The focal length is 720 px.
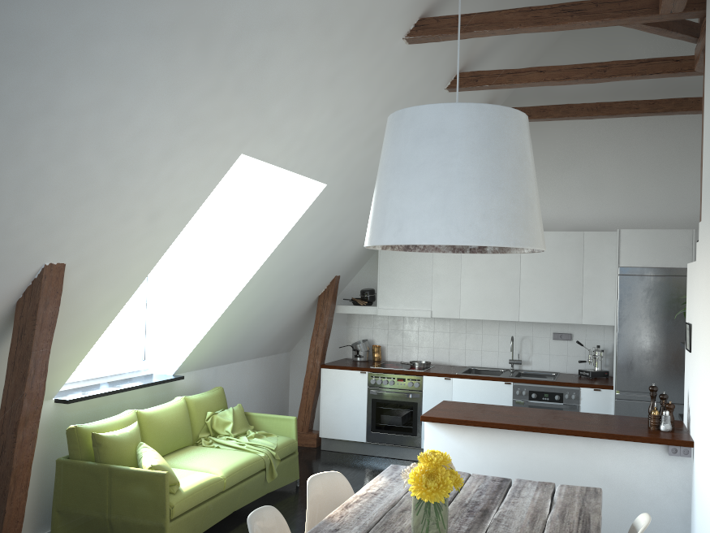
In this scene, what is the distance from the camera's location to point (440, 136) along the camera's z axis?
100 inches

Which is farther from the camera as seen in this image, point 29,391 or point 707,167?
point 707,167

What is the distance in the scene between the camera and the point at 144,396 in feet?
19.3

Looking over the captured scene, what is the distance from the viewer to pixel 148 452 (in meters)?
4.71

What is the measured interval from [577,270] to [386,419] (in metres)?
2.42

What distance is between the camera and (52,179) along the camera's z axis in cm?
334

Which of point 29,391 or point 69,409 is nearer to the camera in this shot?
point 29,391

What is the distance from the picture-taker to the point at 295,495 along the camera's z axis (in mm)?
6040

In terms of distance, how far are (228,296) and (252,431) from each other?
1.19 meters

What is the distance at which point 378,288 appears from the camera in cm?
775

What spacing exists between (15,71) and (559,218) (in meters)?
5.94

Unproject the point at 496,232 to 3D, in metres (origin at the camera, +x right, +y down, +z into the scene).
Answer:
(0.49, -0.12, 2.49)

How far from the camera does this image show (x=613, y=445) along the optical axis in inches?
178

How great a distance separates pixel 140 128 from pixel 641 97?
18.3 ft

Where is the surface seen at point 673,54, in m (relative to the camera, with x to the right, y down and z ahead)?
(3.19, -2.11, 7.27)

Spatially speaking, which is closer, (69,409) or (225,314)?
(69,409)

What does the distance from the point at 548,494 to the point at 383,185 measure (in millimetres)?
1901

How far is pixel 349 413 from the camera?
7517 millimetres

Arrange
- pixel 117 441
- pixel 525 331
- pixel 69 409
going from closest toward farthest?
pixel 117 441
pixel 69 409
pixel 525 331

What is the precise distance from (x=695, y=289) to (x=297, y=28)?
284 centimetres

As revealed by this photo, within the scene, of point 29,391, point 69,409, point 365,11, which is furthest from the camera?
point 69,409

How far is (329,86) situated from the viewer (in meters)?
4.69

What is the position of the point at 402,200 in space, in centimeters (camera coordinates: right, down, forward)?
(17, -24, 257)
